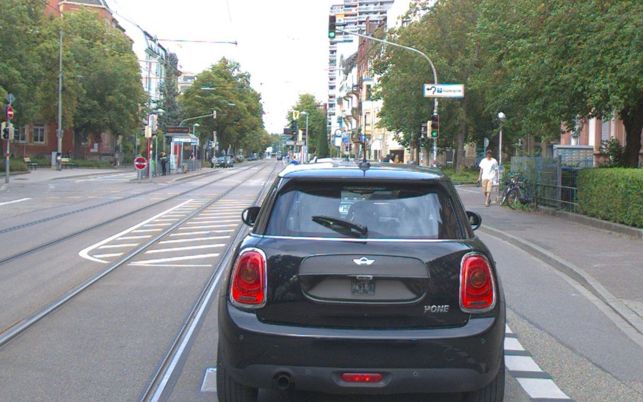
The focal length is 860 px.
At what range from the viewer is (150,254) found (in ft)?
44.1

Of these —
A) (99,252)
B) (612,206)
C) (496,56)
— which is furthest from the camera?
(496,56)

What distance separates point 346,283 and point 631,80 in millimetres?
13954

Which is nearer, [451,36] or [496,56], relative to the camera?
[496,56]

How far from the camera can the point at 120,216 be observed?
21610 millimetres

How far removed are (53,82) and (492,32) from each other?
185ft

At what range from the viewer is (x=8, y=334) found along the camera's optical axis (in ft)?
24.4

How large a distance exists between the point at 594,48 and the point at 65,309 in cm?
1186

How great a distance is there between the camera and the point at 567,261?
12.3 meters

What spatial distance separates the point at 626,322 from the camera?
27.4 feet

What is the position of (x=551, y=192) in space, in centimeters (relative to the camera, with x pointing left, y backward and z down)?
(-620, -2299, -22)

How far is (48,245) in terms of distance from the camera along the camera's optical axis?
14888mm

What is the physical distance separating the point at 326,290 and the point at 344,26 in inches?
1111

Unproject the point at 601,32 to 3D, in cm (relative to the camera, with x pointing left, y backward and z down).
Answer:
(-553, -1670, -317)

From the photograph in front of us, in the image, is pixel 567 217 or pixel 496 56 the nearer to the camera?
pixel 496 56

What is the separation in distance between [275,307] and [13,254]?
969 cm

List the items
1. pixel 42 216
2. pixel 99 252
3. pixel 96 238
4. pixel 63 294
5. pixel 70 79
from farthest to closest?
pixel 70 79 > pixel 42 216 > pixel 96 238 > pixel 99 252 > pixel 63 294

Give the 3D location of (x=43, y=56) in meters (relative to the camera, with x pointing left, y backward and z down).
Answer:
(22.60, -70.87, -11.19)

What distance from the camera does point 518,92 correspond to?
1924cm

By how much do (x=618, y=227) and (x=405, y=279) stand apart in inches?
531

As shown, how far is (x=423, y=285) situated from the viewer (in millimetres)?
4463

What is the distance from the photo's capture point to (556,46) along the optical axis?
17.8 m

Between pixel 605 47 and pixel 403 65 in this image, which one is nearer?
pixel 605 47
